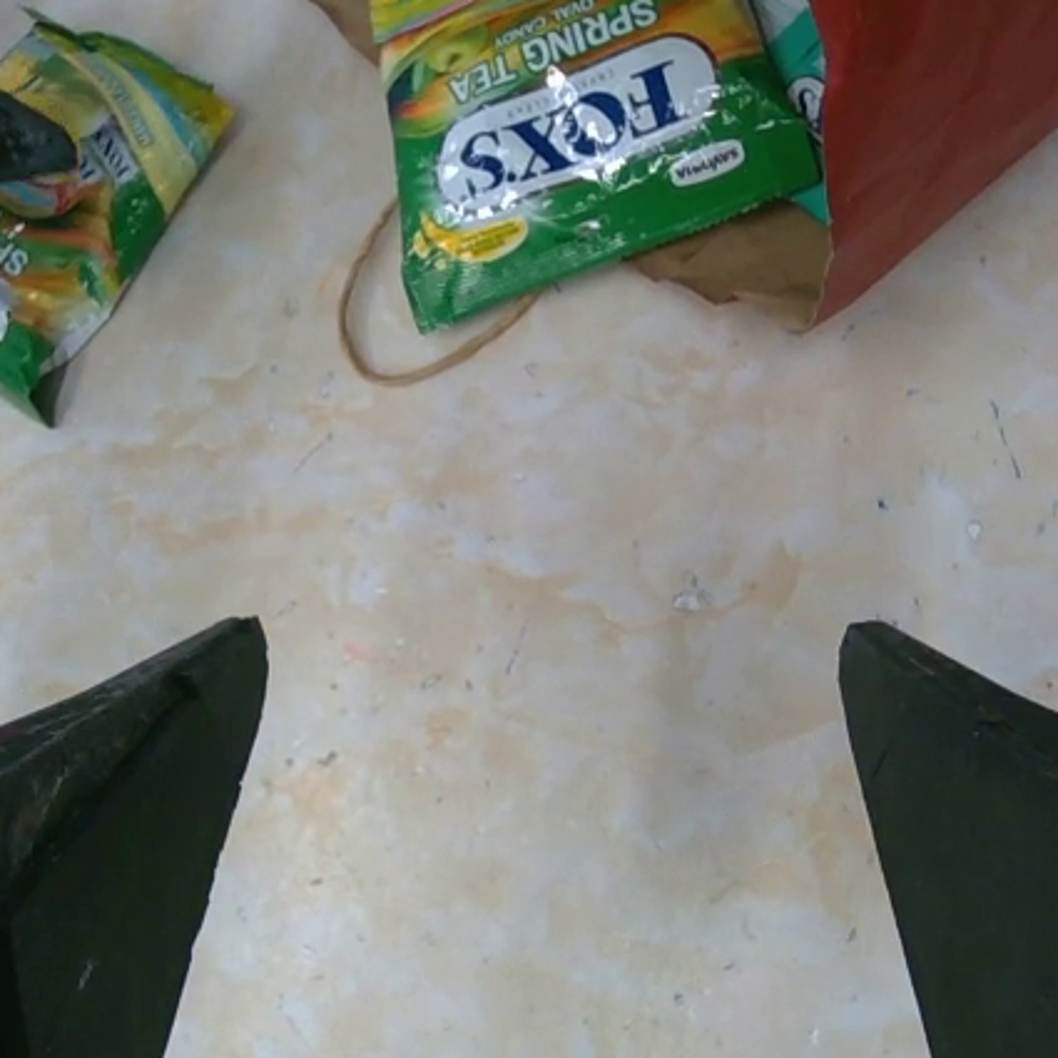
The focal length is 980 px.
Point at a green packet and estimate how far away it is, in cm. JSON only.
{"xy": [591, 113], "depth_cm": 31.1}
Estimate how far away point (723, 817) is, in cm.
27.5
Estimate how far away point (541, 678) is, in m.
0.30
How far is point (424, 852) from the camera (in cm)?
29.8
